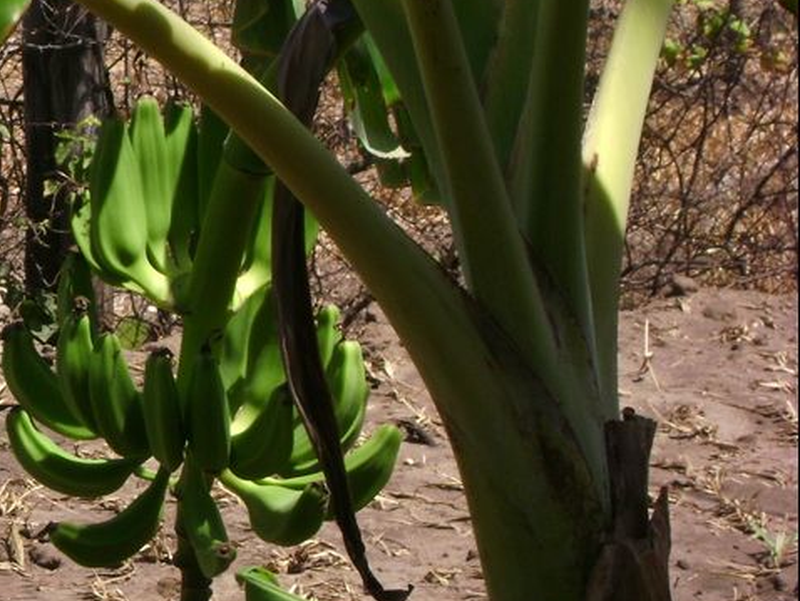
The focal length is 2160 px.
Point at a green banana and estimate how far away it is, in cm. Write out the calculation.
Location: (121, 218)
Opposite edges: (102, 124), (163, 308)
Size in pixels = sqrt((163 - 102)^2 + (308 - 124)^2) = 194 px
Actual size ≈ 20.0 cm
Distance from the camera = focal length * actual size / size in pixels = 2160 * 20.0 / 194 = 222.7 cm
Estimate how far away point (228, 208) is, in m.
1.929
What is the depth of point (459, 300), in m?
1.620
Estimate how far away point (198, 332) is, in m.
2.044
